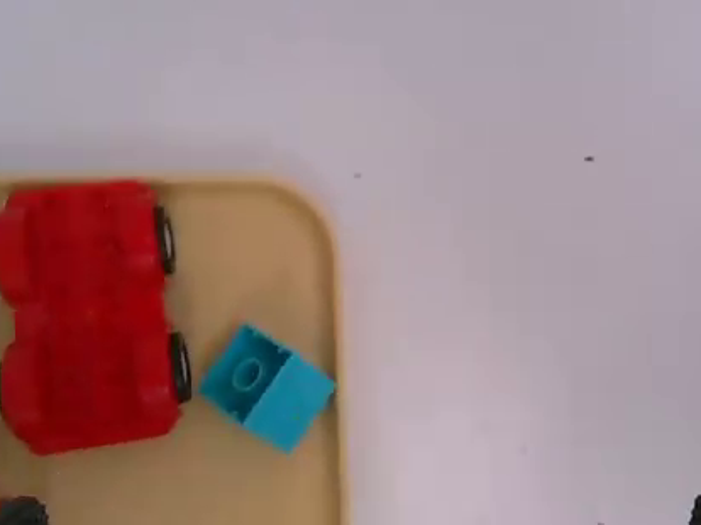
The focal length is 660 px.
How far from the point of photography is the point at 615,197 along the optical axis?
296 millimetres

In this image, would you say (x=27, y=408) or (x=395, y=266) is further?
(x=395, y=266)

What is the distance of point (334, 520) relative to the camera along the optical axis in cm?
25.6

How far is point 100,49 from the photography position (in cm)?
28.5

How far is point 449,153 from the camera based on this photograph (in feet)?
0.957

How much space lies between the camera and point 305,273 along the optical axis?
27.2 centimetres

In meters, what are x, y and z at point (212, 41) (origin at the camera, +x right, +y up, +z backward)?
(-0.059, 0.095, -0.290)

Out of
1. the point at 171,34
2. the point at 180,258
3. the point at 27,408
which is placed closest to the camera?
the point at 27,408

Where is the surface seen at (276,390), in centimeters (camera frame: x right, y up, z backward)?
(-2.6, -4.6, -23.7)

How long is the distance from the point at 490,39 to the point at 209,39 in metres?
0.126

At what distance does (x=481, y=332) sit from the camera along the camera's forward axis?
27.8 cm

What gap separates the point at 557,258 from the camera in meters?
0.288

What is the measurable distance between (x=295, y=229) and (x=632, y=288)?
0.493 feet

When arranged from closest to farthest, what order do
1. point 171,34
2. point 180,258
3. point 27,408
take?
point 27,408
point 180,258
point 171,34

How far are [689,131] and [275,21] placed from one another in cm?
19.7

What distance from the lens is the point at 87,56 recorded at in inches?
11.16

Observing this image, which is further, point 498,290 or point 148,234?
point 498,290

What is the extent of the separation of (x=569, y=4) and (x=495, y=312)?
0.500ft

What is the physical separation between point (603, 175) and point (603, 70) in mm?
51

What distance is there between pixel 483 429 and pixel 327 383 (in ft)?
0.231

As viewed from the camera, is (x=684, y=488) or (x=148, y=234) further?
(x=684, y=488)

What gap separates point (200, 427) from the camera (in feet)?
0.844

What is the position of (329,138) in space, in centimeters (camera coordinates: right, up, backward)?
(-0.9, 5.3, -28.7)
